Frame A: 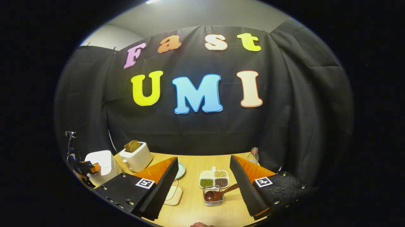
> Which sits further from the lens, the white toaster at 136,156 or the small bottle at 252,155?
white toaster
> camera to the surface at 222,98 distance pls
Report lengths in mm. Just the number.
669
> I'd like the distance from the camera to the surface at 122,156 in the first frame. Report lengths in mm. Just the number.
397
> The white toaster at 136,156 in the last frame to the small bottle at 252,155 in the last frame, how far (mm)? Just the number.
612
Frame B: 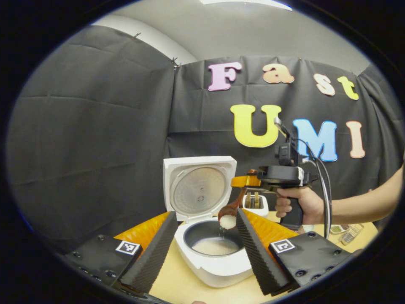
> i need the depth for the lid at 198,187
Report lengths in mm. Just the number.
440
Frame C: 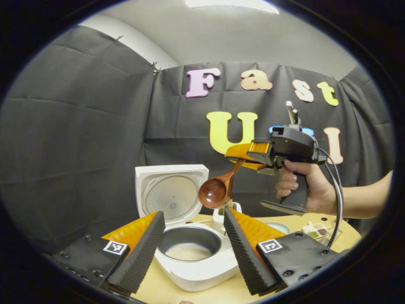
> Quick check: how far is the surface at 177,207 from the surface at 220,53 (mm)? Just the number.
2901
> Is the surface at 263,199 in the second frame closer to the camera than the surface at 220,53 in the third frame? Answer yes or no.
yes
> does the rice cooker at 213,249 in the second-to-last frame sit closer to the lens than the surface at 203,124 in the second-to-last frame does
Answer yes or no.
yes
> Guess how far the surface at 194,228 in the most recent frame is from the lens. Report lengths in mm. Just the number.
465
